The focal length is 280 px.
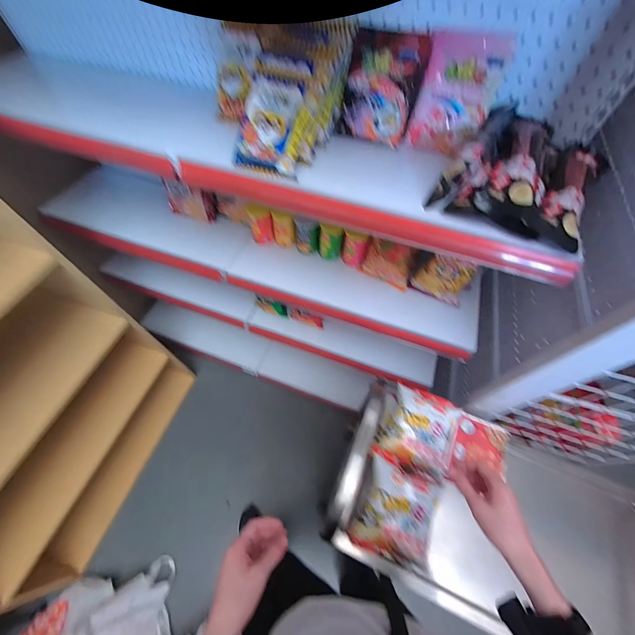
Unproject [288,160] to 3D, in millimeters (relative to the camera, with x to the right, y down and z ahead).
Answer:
(-49, -263, 472)

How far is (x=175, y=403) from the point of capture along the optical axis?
1418mm

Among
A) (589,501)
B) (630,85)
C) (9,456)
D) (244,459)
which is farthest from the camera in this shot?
(244,459)

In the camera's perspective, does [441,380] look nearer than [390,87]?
No

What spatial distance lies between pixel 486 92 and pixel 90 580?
198.5 cm

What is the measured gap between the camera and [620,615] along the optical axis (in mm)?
624

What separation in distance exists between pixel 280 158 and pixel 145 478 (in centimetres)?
158.0

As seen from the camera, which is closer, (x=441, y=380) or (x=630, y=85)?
(x=630, y=85)

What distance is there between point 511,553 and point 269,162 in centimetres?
68.0

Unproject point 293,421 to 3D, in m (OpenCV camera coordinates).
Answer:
(-0.124, 0.543, 1.476)

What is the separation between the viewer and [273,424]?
1.478 m

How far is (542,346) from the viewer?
0.613 meters

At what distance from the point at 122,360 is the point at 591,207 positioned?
141.8 centimetres

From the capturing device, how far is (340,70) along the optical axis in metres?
0.517

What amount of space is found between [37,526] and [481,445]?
1384 mm

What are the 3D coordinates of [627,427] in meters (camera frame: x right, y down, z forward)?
(0.671, 0.239, 0.612)

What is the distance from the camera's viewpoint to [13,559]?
2.905 feet

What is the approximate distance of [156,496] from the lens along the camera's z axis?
1347 mm

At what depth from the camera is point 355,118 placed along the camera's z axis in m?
0.542

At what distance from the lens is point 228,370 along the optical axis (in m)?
1.509

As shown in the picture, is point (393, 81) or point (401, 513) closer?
point (393, 81)

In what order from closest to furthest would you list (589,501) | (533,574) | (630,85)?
(533,574) < (630,85) < (589,501)

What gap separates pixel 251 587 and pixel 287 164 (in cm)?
61.2
